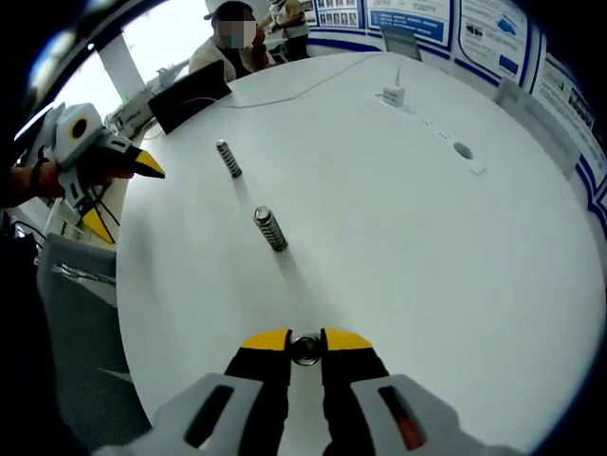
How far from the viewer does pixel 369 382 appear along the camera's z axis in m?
0.05

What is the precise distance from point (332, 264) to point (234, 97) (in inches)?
20.20

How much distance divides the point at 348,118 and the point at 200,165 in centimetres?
25.9

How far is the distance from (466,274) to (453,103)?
1.526ft

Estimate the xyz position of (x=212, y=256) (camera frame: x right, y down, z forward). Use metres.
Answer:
(-0.103, 0.024, 0.200)

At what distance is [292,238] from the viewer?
0.20m

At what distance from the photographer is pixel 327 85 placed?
1.224 ft

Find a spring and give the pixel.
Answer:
[305, 352]

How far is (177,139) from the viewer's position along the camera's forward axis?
0.36m

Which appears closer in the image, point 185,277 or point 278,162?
point 185,277

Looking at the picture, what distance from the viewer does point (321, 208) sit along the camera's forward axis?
0.690 ft

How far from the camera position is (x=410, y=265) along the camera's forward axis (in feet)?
0.56

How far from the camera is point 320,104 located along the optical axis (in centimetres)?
32.5

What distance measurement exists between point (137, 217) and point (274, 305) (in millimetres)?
297

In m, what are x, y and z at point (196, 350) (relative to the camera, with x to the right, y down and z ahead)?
(-0.110, 0.114, 0.153)

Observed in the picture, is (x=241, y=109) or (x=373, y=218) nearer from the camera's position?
(x=373, y=218)

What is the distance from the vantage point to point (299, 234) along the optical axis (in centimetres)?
19.9

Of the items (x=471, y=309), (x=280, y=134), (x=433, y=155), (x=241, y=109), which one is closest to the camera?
(x=471, y=309)
